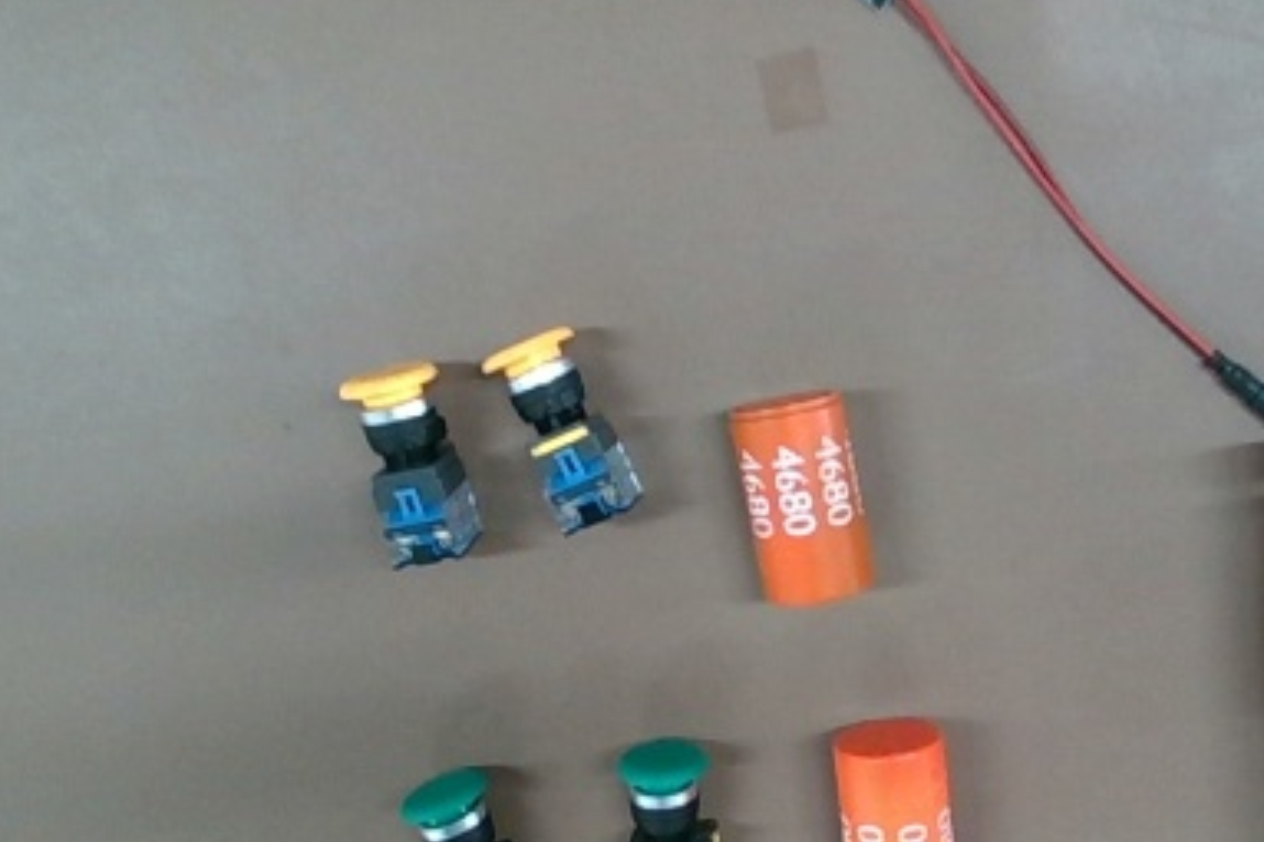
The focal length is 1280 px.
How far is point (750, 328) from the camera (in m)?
0.528
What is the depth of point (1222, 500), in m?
0.531
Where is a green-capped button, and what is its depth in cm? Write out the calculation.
Position in the image: (668, 764)
Edges: (622, 766), (707, 766)
Apparent span = 707 − 622 = 85 px
True span ≈ 3.6 cm
Distance = focal length × true span / apparent span = 1280 × 3.6 / 85 = 54.2 cm
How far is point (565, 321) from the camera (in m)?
0.530
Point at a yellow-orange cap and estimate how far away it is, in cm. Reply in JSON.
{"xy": [397, 384], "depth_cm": 50.0}
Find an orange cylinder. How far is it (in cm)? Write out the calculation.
Position in the image: (889, 764)
Edges: (842, 835), (953, 824)
Apparent span = √((953 − 842)² + (835 − 824)²) = 112 px
True span ≈ 4.6 cm
Distance = focal length × true span / apparent span = 1280 × 4.6 / 112 = 52.6 cm
